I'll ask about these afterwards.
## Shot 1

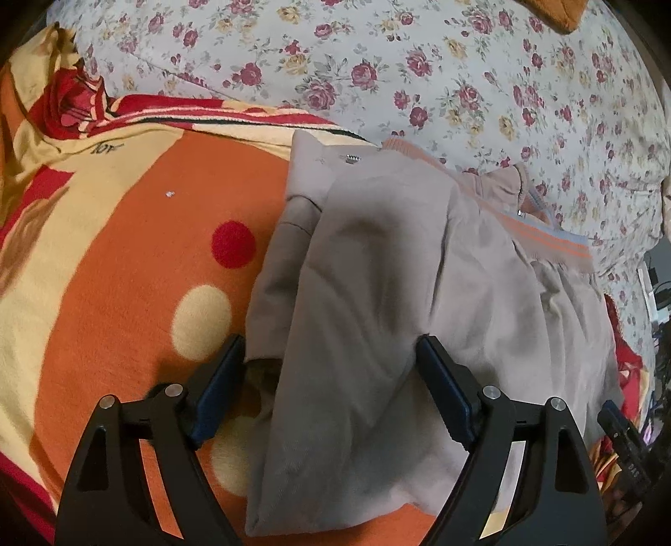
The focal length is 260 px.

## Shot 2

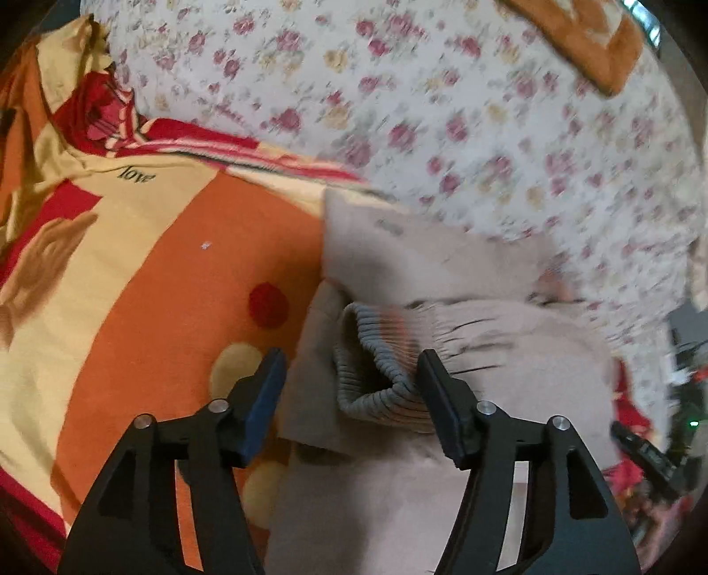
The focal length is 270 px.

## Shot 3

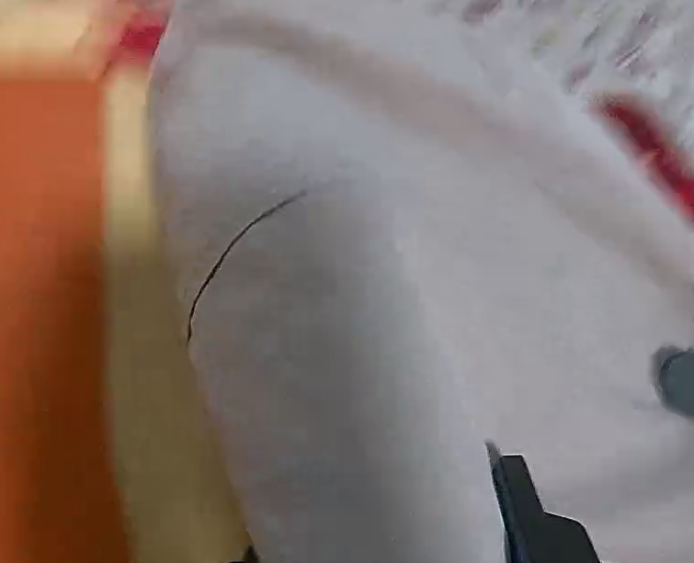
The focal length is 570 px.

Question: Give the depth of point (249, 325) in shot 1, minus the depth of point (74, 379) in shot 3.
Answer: -0.094 m

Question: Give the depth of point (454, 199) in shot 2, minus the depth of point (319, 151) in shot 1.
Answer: 0.083 m

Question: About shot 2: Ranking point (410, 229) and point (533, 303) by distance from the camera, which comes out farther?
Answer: point (533, 303)

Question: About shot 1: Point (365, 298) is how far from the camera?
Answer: roughly 0.105 m

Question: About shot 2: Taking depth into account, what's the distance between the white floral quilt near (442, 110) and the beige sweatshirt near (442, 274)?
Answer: roughly 0.165 m

